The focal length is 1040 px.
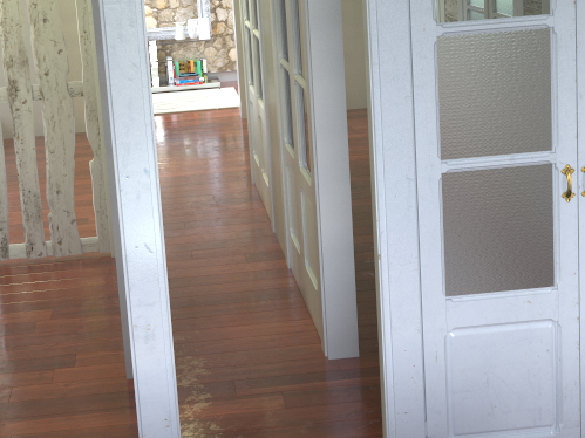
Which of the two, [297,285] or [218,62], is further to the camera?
[218,62]

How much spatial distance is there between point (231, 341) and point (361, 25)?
526 centimetres

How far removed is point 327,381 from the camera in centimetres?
455

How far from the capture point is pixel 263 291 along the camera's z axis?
555cm

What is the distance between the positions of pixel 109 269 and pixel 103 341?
98cm

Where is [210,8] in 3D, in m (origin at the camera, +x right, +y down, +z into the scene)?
(-0.90, -2.32, 11.32)

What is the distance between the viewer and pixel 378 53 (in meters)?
3.15

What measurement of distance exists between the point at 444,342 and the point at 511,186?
0.55 meters

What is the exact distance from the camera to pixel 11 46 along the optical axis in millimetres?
5745

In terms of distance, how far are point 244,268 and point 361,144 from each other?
9.36ft

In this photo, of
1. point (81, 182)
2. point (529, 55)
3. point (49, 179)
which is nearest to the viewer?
point (529, 55)

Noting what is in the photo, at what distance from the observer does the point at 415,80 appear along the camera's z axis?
10.5 feet

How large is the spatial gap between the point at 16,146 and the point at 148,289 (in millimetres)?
2970

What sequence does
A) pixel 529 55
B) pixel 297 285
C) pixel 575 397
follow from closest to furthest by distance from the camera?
pixel 529 55
pixel 575 397
pixel 297 285

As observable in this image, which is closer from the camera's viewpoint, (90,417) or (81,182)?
(90,417)

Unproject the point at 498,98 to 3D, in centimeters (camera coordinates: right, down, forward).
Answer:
(64, -37, 327)

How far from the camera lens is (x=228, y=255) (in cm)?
609

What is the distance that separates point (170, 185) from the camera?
7585 mm

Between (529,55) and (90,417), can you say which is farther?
(90,417)

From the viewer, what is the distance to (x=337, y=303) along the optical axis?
4.67 meters

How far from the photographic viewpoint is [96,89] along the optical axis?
19.2ft

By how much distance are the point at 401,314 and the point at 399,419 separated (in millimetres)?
360

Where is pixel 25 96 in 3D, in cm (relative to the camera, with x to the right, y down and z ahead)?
(-154, -70, 584)
